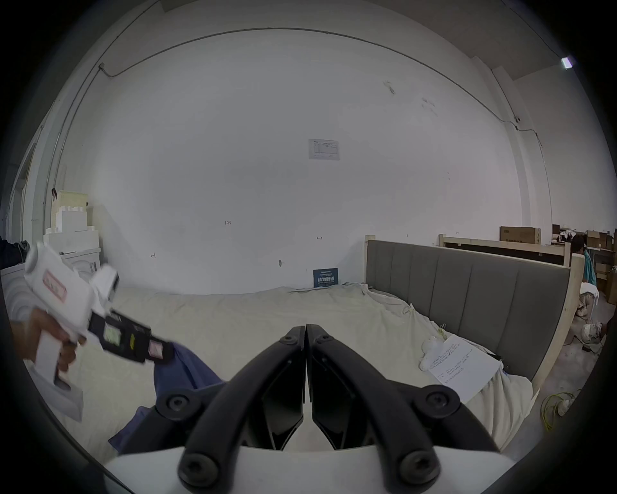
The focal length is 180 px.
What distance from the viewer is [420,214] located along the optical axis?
1.387m

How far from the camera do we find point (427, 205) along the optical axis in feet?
4.577

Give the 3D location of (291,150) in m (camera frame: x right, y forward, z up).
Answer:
(-0.122, 1.163, 0.682)

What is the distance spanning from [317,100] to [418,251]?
4.383 feet

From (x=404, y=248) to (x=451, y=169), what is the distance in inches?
58.44

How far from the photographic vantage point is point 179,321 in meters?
0.662

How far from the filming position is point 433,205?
140.6 centimetres

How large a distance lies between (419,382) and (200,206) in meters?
1.431

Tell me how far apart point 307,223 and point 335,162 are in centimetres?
49.3

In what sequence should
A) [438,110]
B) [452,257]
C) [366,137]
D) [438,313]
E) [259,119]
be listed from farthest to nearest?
[438,110], [366,137], [259,119], [438,313], [452,257]

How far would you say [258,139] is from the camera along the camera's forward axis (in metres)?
1.115

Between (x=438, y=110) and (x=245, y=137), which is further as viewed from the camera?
(x=438, y=110)

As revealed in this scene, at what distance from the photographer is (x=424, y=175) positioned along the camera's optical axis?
1.365 metres

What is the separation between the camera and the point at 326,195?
1.235 metres

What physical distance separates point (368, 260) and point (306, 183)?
671mm

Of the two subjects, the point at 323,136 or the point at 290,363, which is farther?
the point at 323,136

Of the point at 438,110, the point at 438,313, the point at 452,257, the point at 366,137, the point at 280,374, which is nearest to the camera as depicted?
the point at 280,374

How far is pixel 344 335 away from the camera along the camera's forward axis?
605 millimetres

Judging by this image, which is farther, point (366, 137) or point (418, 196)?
point (418, 196)

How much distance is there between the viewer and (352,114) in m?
1.204

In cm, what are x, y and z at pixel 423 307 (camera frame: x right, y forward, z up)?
(46.8, 62.4, -24.4)

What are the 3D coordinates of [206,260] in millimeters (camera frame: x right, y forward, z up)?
(-705, 1130, -87)

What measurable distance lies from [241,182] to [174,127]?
2.638 ft
